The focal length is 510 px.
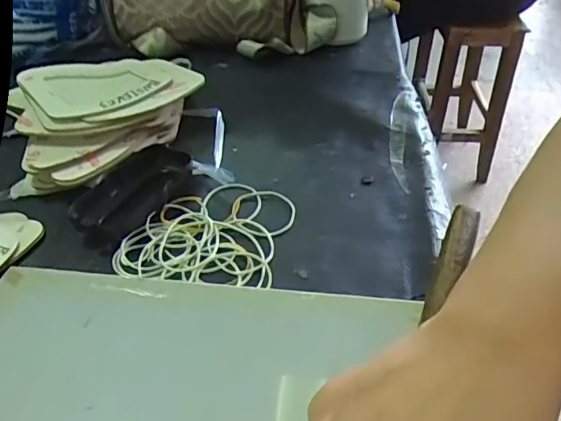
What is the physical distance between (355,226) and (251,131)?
0.563 ft

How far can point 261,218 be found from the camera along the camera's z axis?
41.8cm

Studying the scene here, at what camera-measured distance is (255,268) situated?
37.4cm

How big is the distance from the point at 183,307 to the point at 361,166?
0.226 metres

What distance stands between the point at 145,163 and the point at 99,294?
15.9cm

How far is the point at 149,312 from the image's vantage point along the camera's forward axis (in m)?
0.320

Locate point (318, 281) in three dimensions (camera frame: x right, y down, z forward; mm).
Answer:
(27, 51, 366)

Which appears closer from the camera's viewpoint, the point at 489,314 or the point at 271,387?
the point at 489,314

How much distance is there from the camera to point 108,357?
29.9 cm

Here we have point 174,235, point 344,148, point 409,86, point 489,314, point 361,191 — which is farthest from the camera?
point 409,86

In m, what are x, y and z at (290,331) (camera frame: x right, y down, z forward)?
(0.006, 0.070, 0.296)

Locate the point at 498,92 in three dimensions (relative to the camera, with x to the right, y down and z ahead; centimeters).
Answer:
(65.1, -35.1, 153.5)

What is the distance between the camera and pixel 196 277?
37.1 cm

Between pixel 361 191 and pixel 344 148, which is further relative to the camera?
pixel 344 148

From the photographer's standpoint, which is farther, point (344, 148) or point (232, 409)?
point (344, 148)

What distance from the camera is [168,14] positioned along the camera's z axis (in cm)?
62.1

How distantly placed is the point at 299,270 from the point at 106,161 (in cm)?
19.8

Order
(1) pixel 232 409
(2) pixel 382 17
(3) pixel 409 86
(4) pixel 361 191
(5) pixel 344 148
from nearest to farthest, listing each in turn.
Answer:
(1) pixel 232 409 → (4) pixel 361 191 → (5) pixel 344 148 → (3) pixel 409 86 → (2) pixel 382 17

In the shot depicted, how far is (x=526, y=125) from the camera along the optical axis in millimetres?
1917

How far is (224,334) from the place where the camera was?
0.294 meters

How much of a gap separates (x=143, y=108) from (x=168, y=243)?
0.485ft

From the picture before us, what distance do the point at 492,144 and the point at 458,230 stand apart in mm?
1495

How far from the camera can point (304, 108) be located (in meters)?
0.548
